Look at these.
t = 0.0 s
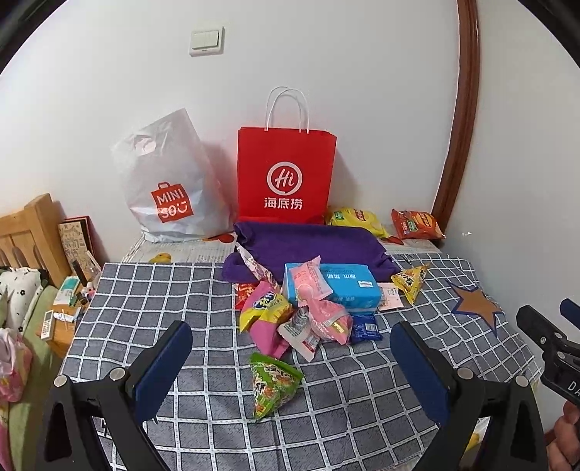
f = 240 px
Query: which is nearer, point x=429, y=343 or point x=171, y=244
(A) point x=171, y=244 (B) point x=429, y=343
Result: B
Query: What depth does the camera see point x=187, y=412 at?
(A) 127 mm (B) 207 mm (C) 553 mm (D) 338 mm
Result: B
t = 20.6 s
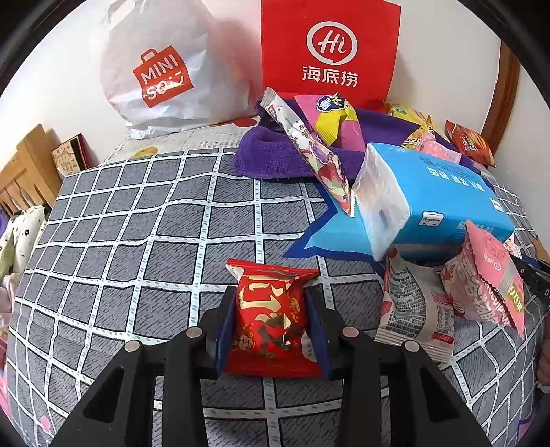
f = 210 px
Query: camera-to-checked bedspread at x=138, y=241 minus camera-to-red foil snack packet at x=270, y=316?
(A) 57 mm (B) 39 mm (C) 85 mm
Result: A
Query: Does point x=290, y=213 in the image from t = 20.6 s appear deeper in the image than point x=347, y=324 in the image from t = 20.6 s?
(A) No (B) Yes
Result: B
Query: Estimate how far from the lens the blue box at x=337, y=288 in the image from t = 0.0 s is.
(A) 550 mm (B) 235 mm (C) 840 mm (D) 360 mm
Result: D
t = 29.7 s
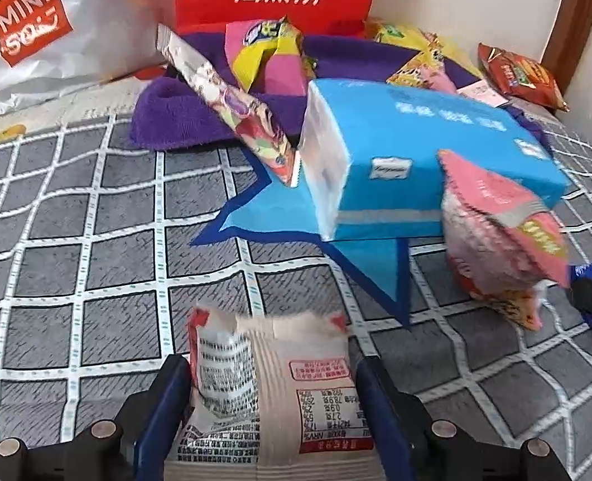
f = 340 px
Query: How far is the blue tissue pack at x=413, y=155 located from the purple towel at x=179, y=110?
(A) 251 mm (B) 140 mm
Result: B
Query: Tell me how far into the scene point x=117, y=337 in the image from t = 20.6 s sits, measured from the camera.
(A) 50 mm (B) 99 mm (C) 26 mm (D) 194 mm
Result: B
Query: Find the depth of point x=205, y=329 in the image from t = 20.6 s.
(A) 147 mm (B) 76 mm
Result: B
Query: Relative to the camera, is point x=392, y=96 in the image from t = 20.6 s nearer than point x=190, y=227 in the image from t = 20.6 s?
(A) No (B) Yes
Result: A
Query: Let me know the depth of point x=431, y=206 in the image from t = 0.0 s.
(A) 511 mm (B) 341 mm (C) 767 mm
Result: C
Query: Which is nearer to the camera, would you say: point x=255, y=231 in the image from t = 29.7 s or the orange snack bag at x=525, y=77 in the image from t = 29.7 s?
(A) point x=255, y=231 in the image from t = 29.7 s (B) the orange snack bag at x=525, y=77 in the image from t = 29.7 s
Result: A
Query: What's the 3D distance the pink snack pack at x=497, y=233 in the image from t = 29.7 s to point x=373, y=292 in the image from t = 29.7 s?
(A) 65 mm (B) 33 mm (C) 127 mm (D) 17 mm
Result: A
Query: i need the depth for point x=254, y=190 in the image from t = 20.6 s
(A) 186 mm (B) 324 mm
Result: A
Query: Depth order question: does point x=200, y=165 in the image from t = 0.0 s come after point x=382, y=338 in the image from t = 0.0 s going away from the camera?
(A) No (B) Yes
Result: B
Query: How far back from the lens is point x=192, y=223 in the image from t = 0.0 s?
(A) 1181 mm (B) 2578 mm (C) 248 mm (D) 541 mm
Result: D
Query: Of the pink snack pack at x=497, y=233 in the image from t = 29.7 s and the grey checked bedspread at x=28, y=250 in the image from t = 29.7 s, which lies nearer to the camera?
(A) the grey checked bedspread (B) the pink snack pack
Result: B
